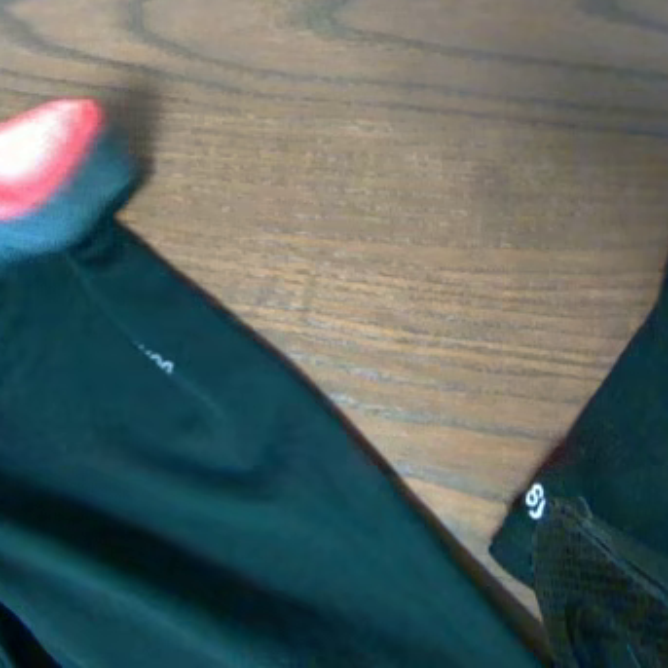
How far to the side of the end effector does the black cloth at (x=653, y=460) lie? Right: 0.166 metres.
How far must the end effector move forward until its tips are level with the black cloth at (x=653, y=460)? 0.139 metres.
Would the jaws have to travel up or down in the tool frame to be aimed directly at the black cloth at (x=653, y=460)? Down.
